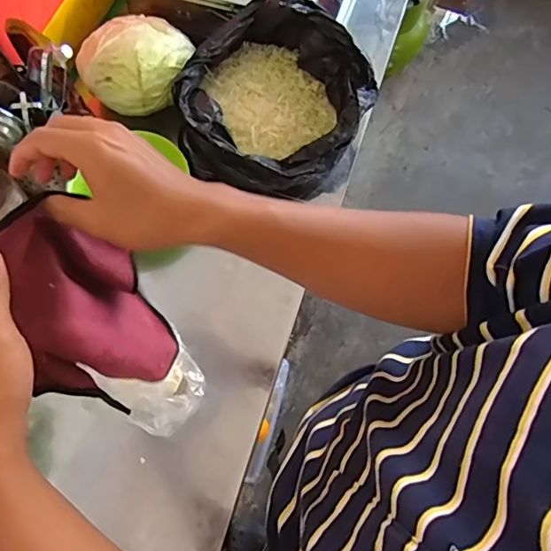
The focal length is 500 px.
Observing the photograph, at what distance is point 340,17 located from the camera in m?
0.84

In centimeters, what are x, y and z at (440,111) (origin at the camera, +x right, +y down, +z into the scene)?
(56.4, -56.7, 173.5)

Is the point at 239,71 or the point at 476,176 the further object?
the point at 476,176

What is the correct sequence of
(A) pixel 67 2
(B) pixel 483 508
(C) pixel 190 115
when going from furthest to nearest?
(A) pixel 67 2 → (C) pixel 190 115 → (B) pixel 483 508

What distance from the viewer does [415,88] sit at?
1.75m

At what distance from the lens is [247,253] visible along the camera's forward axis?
1.255ft

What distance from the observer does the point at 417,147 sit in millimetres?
1700

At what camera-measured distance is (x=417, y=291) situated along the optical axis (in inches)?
15.16

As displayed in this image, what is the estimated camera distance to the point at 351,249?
37.3 centimetres

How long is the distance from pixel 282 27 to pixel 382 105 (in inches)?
41.20

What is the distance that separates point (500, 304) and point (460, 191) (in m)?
1.44

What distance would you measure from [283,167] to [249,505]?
947 millimetres

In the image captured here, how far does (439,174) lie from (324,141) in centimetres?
109.6

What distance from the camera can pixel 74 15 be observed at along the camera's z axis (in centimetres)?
79.8

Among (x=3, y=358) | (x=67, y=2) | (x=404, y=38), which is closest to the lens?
(x=3, y=358)

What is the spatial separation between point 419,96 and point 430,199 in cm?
37.4

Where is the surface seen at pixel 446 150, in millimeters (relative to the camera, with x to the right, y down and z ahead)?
(571, -423, 1704)

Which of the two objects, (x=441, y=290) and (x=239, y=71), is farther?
(x=239, y=71)

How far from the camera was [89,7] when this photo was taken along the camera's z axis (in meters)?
0.83

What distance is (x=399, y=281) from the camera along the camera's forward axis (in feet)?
1.26

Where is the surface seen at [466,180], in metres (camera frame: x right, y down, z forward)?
(0.625, -0.317, 1.685)

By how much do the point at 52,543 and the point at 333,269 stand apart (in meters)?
0.26

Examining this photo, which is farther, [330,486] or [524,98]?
[524,98]
